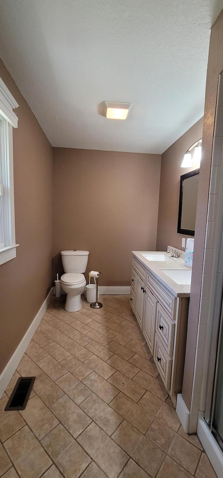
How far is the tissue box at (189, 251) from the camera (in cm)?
190.2
